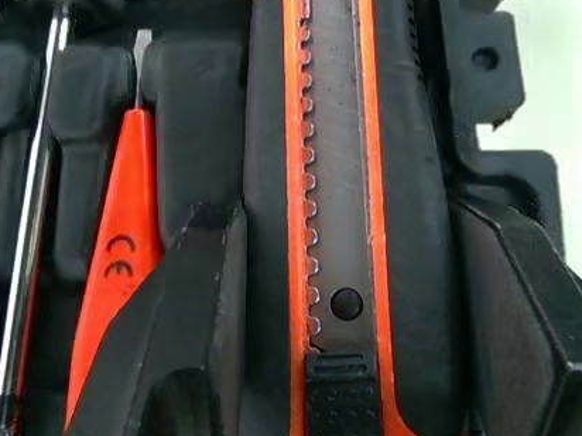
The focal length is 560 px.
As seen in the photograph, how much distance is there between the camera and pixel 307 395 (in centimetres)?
9.0

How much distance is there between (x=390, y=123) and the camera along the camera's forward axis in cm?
9.9

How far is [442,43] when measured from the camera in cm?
9.9

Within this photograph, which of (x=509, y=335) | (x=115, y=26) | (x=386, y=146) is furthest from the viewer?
(x=115, y=26)

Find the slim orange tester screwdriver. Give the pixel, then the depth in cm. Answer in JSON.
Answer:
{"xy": [119, 254], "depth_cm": 10.0}

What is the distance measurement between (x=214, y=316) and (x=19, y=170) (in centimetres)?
6.3

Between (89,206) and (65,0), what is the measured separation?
0.154 ft

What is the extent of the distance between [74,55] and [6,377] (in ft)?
0.209

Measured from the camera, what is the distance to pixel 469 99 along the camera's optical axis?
3.75 inches

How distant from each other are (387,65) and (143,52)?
5.1cm

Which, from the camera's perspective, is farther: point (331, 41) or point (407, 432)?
point (331, 41)

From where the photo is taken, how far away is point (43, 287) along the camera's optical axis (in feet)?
0.362

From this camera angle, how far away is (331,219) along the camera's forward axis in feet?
0.330

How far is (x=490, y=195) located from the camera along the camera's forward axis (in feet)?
0.304

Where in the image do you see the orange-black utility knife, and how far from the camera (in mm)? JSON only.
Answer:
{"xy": [335, 127], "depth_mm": 106}

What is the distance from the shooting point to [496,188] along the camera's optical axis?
0.304 feet

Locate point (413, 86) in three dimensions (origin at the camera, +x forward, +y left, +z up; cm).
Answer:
(10.1, -2.3, 2.4)

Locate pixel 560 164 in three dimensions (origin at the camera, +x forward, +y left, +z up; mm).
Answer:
(114, -56, 11)

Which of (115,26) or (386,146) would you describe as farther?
(115,26)
